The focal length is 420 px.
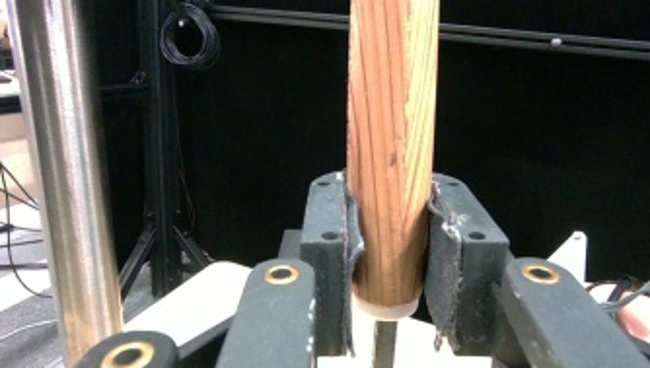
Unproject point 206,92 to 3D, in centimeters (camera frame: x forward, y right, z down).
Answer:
(126.5, -34.7, -27.2)

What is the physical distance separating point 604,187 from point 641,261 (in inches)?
8.25

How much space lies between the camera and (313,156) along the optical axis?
120.5 cm

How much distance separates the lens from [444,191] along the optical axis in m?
0.095

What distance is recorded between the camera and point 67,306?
0.434ft

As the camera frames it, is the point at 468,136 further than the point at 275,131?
No

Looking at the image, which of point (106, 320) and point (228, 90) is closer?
point (106, 320)

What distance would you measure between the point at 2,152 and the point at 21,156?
4.9 cm

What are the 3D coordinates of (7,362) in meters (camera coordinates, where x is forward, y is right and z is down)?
(1.157, -0.834, 0.470)

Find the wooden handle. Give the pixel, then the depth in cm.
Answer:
(395,119), 8.7 cm

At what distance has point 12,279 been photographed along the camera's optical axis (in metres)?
1.482

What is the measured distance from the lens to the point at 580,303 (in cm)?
6.1

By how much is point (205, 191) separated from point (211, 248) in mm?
198

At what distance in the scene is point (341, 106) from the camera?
113.7 centimetres

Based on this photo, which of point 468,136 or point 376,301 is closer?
point 376,301

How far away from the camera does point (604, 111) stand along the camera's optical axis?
0.936 metres

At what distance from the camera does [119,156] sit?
1.274 meters

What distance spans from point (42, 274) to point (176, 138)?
0.732 m
